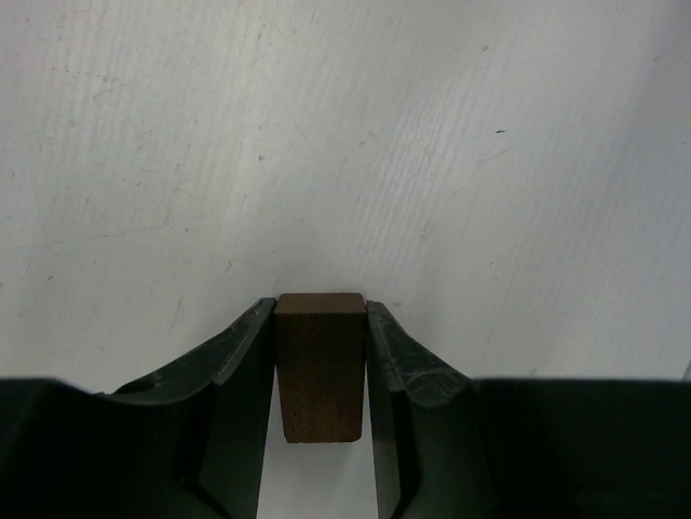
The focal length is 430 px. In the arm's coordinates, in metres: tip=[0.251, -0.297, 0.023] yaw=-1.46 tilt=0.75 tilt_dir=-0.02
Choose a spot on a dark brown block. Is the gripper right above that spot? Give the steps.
Dark brown block: pixel (321, 369)
Spot straight below the gripper: (322, 311)
Offset right in the picture ~ -0.002 m
Offset up in the picture ~ -0.016 m
Picture right, in the arm's axes = (cos(yaw), sin(yaw)) = (cos(-1.46), sin(-1.46)) = (0.111, -0.994)
Picture up, in the arm's axes = (-sin(yaw), cos(yaw)) = (0.994, 0.111)
Move = offset right * picture right + offset up * picture up = -0.002 * (0.111, -0.994) + (-0.016) * (0.994, 0.111) = (-0.016, 0.000) m
New position = tip + move = (0.251, -0.297) + (-0.016, 0.000) = (0.235, -0.297) m
Length of the move = sqrt((-0.016)**2 + 0.000**2) = 0.016 m
Lined up (within 0.02 m)? 0.016 < 0.02, so yes
